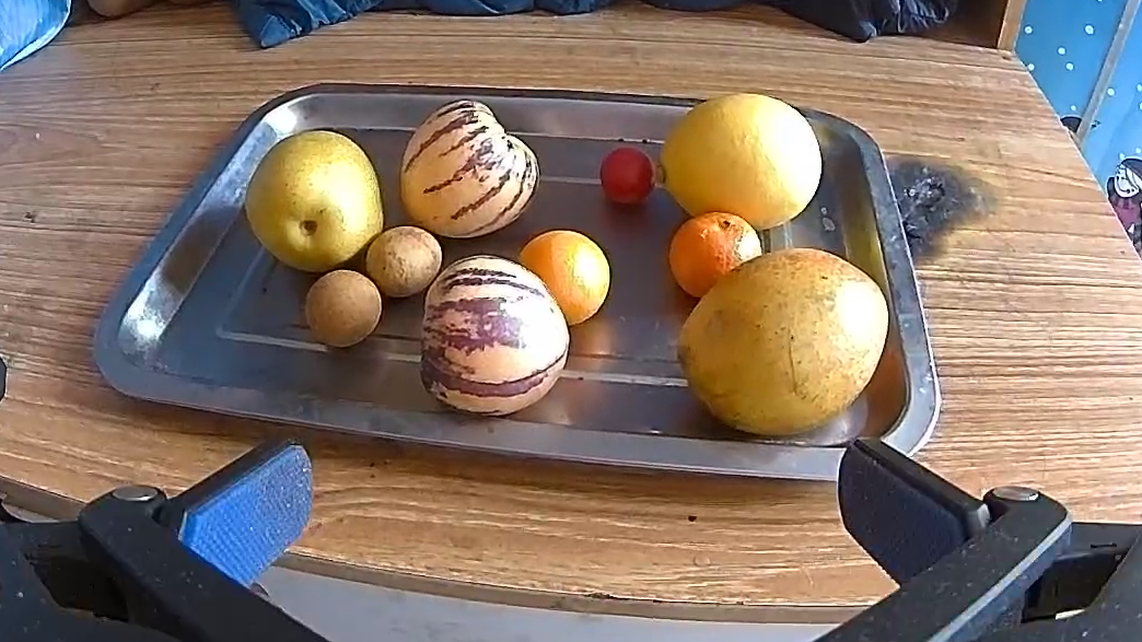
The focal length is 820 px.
The large yellow fruit — depth? (in inches) Answer in JSON. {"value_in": 8.9}
how far is it the metal tray located at x=171, y=304 to the lemon located at x=740, y=160
(in inches) Answer in JSON. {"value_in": 9.1}
the yellow pear broader than 3 inches
Answer in JSON. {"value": false}
Estimate the camera's range to the wooden table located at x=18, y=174. (in inches) Answer in JSON. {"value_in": 15.0}
The metal tray is how far from the camera? (in inches) Answer in JSON. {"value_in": 11.9}
I'm trying to tell which is farther from the camera, the yellow pear or the cherry tomato. Answer in JSON. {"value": "cherry tomato"}
